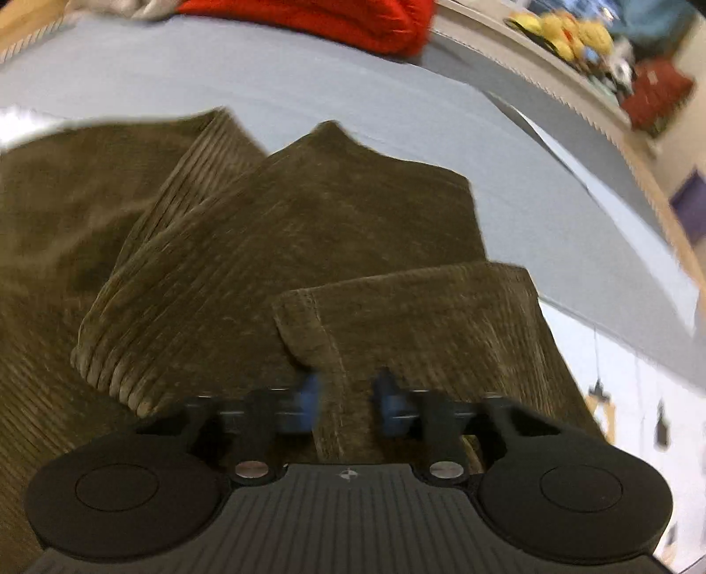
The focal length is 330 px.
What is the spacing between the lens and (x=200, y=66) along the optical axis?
357mm

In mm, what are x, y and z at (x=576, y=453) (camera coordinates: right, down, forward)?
(49, 34, 54)

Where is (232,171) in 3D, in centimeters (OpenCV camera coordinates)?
(-9.7, -9.9, 23.3)

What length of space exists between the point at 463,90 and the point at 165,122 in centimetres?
50.6

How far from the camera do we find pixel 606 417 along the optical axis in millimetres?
233

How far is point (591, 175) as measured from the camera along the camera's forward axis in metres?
0.480

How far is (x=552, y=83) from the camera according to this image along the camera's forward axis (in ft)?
2.649

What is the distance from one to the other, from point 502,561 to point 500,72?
0.973m

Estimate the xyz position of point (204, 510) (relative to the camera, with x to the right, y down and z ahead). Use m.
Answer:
(-0.026, 0.036, 0.043)

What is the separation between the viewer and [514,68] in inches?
29.78

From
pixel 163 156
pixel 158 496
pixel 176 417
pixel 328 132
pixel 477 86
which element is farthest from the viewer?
pixel 477 86

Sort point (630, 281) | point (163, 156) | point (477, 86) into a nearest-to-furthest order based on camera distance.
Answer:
point (163, 156) < point (630, 281) < point (477, 86)

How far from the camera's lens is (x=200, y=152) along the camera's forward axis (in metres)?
0.221

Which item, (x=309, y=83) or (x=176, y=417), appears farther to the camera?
(x=309, y=83)

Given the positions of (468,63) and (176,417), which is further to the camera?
(468,63)

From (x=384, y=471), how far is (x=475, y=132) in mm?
479

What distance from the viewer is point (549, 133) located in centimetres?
51.4

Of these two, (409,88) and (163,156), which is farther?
(409,88)

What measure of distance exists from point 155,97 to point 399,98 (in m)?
0.335

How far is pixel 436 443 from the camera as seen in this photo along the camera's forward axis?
0.224 feet

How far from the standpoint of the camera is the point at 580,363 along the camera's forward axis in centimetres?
25.5

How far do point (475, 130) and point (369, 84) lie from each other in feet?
0.556

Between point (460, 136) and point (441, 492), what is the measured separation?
44.3cm
